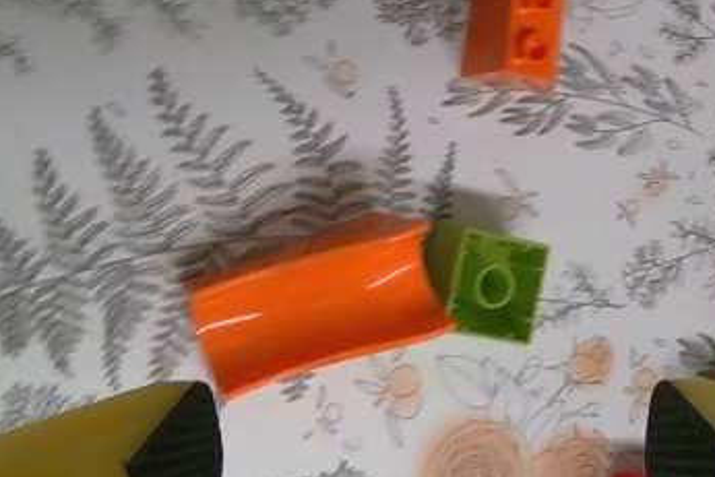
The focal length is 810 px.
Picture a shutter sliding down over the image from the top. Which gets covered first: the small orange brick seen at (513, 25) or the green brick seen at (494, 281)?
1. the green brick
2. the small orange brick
2

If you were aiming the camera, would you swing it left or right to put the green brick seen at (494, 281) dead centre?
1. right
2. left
1

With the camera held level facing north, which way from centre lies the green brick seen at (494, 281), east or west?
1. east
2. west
1

